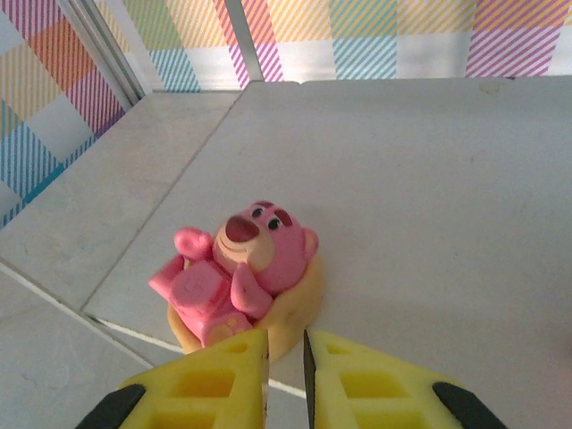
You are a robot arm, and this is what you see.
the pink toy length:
0.050 m
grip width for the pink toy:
0.035 m
